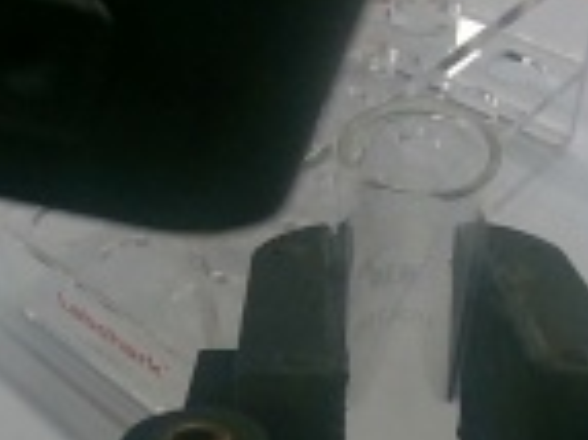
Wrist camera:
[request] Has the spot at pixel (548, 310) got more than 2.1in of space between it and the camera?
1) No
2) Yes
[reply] 2
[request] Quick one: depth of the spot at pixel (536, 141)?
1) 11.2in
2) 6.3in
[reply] 1
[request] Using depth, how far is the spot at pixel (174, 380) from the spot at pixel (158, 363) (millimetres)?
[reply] 5mm.
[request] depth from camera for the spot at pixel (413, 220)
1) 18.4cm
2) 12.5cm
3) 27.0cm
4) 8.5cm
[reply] 4
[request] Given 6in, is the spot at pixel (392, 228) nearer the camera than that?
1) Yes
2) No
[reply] 1
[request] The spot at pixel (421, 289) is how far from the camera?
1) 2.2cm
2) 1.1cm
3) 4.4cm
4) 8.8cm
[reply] 4
